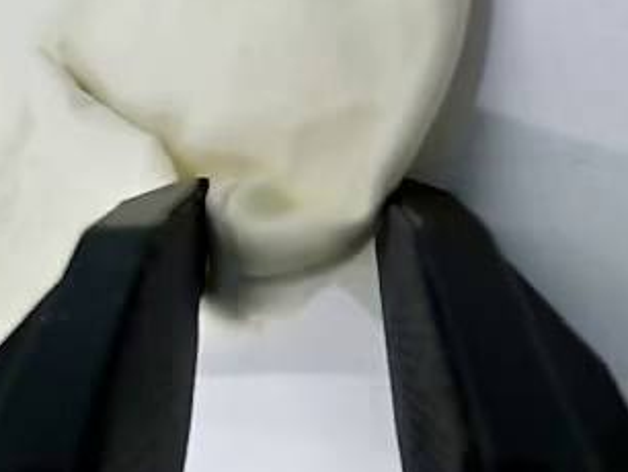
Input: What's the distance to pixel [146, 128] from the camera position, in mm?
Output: 132 mm
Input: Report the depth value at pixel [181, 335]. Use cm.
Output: 8 cm
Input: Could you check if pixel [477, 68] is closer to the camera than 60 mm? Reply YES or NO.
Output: NO
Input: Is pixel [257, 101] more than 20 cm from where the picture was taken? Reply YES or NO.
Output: NO
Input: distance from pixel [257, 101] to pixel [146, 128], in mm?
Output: 38 mm
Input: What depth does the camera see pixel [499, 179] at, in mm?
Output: 83 mm
